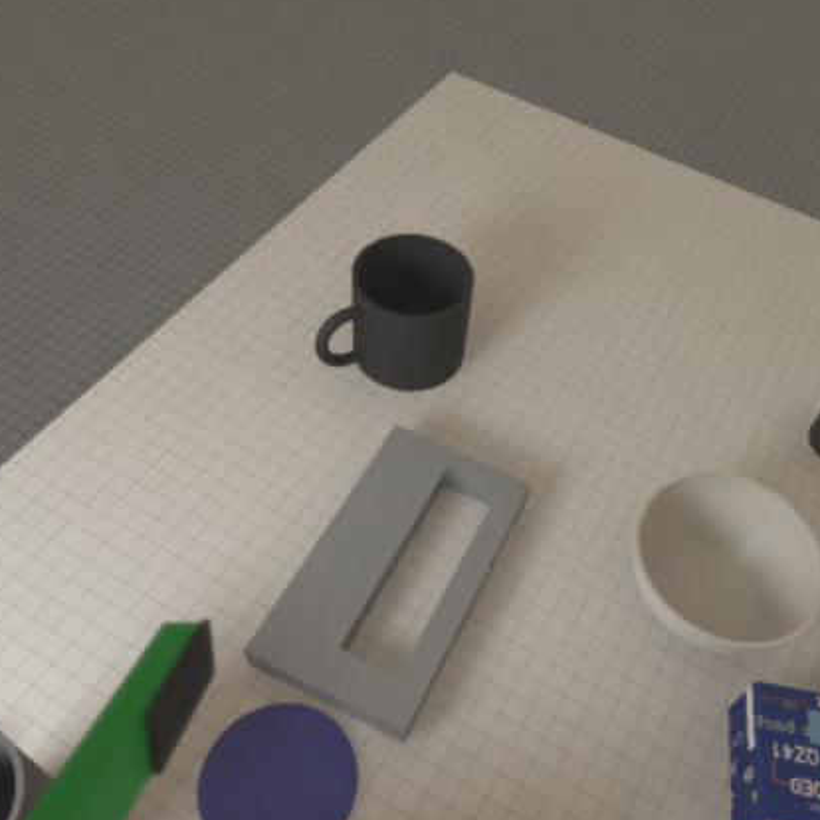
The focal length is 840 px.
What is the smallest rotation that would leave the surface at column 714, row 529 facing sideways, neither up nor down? 35 deg
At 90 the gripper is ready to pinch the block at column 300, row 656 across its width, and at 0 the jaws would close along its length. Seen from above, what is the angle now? 67 deg
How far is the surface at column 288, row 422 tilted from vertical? 90 deg
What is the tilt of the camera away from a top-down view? 38 deg
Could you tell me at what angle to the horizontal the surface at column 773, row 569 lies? 58 deg
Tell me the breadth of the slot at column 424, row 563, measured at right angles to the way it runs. 3.9 centimeters
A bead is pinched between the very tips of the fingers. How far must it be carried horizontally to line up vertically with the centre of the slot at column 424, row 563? 20.2 centimeters
